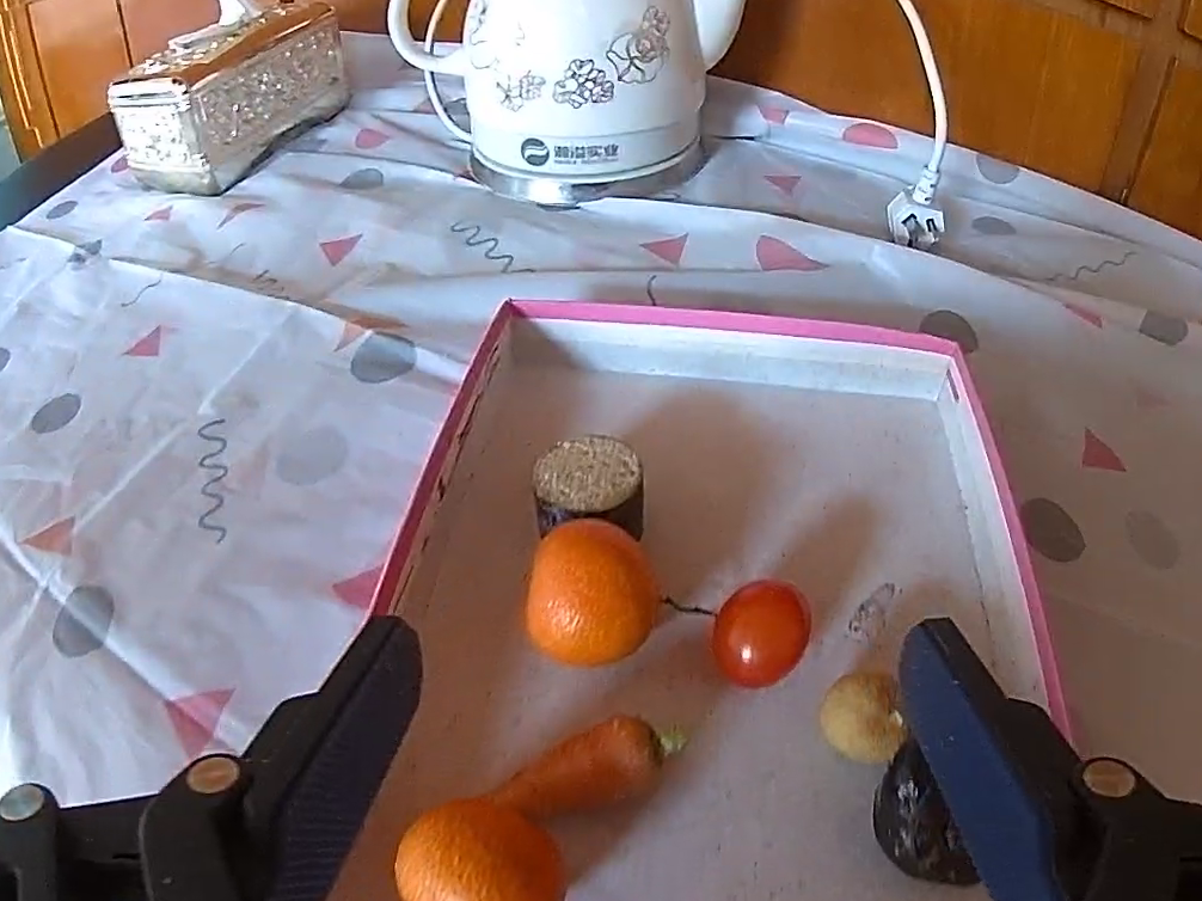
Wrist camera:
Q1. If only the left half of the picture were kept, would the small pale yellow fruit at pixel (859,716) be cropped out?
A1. yes

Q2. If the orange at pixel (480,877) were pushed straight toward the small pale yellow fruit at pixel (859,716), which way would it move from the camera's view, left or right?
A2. right

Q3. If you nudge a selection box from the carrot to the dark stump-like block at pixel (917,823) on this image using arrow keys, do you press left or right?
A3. right

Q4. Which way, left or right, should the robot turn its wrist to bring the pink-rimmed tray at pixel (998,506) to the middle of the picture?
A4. right

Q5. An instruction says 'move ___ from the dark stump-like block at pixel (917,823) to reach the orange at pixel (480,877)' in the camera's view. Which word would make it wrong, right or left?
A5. right

